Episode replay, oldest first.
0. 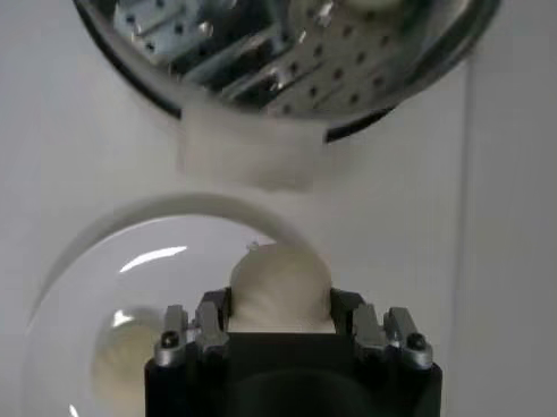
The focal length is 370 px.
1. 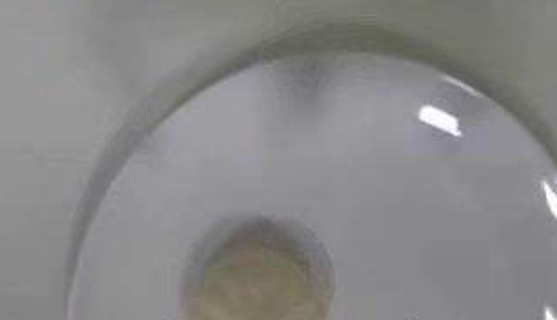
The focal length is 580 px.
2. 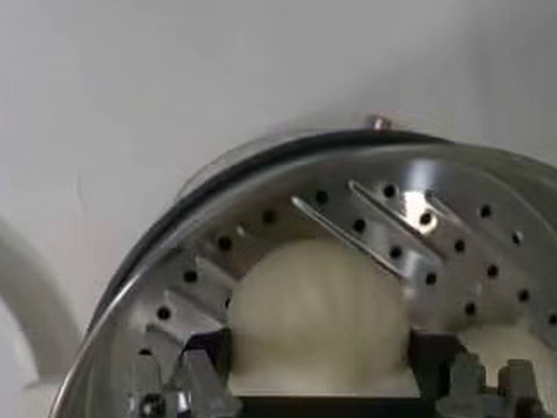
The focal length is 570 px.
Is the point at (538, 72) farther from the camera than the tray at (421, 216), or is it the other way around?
The point at (538, 72)

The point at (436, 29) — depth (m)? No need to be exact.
0.42 metres

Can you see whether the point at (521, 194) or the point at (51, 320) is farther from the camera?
The point at (51, 320)

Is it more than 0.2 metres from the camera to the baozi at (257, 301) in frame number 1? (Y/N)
Y

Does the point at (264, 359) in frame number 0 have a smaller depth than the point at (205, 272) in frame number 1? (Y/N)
Y

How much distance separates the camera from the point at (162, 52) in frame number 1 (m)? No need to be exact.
0.34 metres

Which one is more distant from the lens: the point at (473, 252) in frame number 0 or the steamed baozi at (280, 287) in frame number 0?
The point at (473, 252) in frame number 0

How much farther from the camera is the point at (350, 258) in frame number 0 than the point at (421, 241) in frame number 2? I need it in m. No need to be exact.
0.19 metres

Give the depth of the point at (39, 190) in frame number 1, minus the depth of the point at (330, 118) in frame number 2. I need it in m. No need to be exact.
-0.09 metres

